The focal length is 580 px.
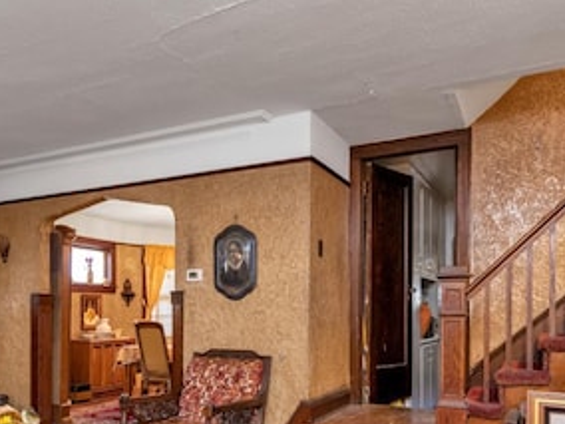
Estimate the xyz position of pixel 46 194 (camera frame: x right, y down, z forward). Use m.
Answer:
(-2.27, -0.17, 5.32)

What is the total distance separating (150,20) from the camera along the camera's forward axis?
9.55 feet

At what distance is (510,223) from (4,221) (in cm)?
461

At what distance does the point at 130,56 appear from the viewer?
130 inches

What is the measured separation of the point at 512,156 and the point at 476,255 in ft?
2.73

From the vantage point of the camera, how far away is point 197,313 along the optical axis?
179 inches

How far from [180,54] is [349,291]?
254 centimetres

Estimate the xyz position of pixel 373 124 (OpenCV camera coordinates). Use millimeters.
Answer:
(654, -638, 4723)

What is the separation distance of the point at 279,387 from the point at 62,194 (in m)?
2.74

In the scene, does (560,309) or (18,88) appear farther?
(560,309)

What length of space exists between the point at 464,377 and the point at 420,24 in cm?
206

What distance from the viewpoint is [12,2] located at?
2.65 meters

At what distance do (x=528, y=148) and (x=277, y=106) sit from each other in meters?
2.16

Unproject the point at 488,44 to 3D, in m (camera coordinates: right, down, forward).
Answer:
(1.05, -0.85, 3.40)

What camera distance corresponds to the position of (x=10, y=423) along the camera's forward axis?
1.81 meters

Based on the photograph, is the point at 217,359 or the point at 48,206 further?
the point at 48,206

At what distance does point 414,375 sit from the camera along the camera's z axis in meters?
5.74

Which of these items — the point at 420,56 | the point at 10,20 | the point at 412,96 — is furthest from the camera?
the point at 412,96

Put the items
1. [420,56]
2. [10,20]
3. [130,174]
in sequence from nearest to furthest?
[10,20] < [420,56] < [130,174]

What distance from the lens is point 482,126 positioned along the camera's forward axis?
201 inches

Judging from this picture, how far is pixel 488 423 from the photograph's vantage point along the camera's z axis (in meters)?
3.56

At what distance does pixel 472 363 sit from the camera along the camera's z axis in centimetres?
481

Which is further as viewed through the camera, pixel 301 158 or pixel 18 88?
pixel 301 158
